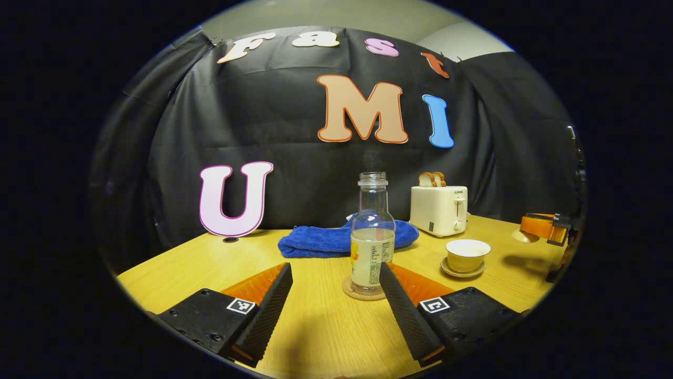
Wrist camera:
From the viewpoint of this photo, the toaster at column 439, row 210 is 44.2 cm away.
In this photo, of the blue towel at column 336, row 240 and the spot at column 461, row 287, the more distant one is the blue towel at column 336, row 240.
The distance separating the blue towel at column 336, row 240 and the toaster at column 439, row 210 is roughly 32.1 cm.
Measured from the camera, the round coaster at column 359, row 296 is 20.7 cm away.
